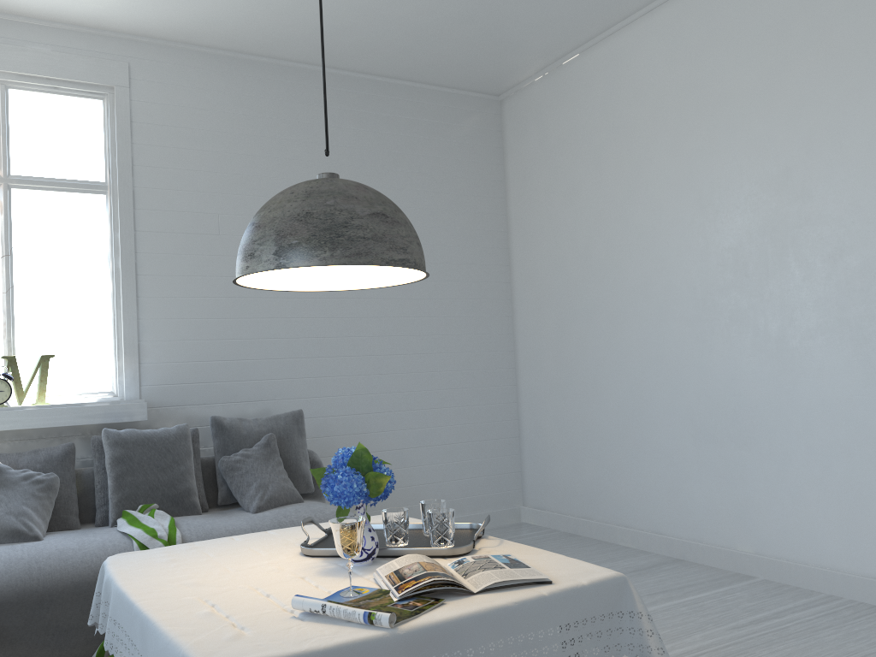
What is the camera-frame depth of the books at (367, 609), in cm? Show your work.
Edges: (292, 606), (443, 599)
True span across the view ≈ 37.0 cm
Span in pixels = √((443 - 292)² + (606 - 599)²) = 151 px
Focal length ≈ 760 px
Depth = focal length × true span / span in pixels = 760 × 37.0 / 151 = 186.2 cm
